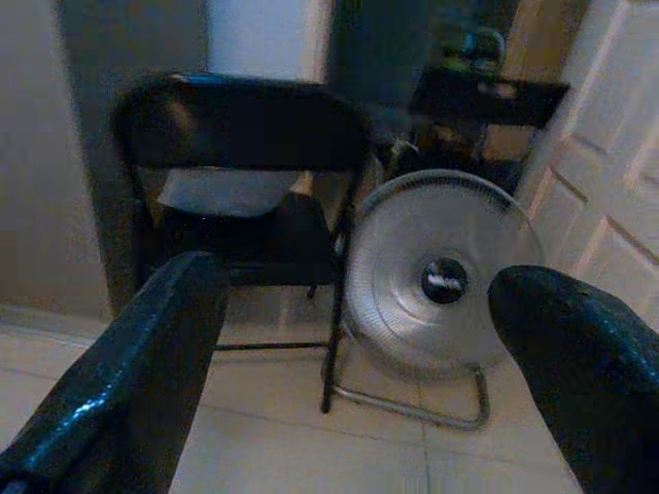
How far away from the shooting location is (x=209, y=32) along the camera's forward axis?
1093mm

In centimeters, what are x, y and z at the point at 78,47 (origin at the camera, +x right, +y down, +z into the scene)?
(-41.2, -31.8, 68.0)

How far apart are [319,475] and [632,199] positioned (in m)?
0.821

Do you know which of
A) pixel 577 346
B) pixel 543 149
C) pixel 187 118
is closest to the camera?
pixel 577 346

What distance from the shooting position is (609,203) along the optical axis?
876mm

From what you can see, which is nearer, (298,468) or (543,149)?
(298,468)

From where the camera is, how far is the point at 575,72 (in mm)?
1057

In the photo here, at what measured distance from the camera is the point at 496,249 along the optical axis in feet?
2.716

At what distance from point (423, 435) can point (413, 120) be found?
2.363 ft

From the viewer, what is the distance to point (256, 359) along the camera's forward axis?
1.012m

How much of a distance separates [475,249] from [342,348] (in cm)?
44.5

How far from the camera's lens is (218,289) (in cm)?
9.7

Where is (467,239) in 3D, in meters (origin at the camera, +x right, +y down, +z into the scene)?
(0.274, -0.006, 0.827)

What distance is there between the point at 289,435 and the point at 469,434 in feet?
1.289

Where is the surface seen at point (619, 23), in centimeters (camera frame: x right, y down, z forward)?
(64.1, -48.6, 92.4)

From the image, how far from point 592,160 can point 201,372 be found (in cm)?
108.0

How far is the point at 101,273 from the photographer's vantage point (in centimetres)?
90.3

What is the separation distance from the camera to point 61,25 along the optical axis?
0.645m

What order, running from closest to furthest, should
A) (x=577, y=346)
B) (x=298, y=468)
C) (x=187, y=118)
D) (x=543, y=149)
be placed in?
(x=577, y=346)
(x=187, y=118)
(x=298, y=468)
(x=543, y=149)

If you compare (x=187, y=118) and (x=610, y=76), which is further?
(x=610, y=76)

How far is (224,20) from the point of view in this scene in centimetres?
108.2

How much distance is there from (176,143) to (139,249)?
0.767ft
